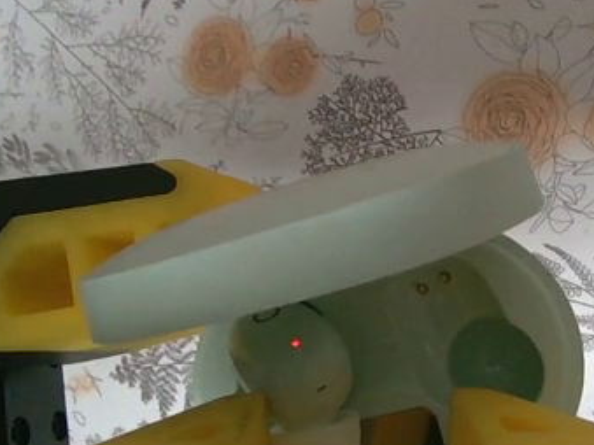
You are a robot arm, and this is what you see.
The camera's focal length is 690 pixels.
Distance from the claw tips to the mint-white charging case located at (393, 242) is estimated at 4 cm.
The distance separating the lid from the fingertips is 4 cm.
